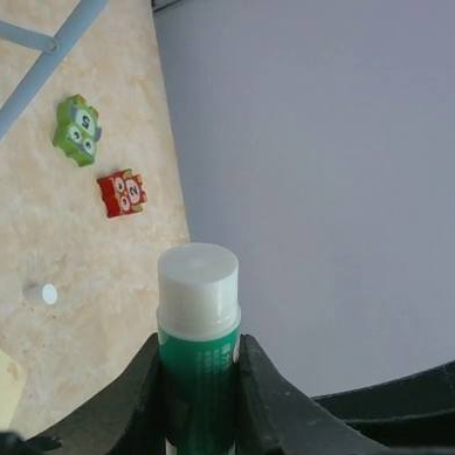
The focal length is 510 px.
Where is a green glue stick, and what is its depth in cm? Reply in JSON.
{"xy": [199, 315], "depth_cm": 10.9}
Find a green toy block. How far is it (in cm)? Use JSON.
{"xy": [78, 129], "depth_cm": 55.8}
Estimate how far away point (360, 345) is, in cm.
74.5
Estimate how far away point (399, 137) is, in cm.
70.0
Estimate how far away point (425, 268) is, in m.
0.698
